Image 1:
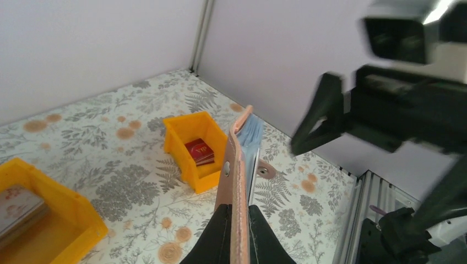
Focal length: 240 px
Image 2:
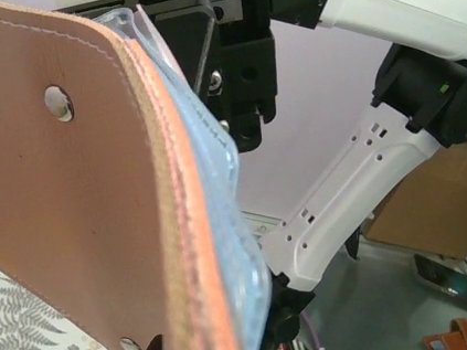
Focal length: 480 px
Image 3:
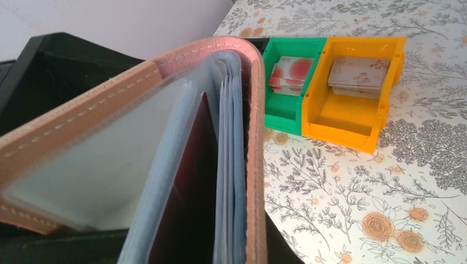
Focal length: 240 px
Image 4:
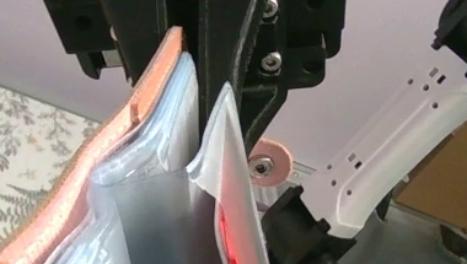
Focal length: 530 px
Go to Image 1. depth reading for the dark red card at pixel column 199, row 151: 581 mm.
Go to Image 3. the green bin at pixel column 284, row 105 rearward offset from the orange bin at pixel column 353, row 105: 73 mm.
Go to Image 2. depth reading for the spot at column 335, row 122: 798 mm.
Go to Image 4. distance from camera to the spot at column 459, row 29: 438 mm.
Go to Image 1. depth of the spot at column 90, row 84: 613 mm.
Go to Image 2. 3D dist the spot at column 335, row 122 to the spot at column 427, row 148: 363 mm.
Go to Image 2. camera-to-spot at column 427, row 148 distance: 440 mm.
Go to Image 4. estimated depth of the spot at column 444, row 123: 450 mm.
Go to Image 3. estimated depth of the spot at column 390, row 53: 382 mm.
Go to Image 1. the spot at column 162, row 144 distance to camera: 587 mm.
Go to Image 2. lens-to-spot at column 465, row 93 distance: 405 mm.
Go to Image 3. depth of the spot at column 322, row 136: 406 mm.
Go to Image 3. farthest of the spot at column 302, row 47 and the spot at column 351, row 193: The spot at column 302, row 47.
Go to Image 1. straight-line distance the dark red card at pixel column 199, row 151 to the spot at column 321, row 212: 333 mm.
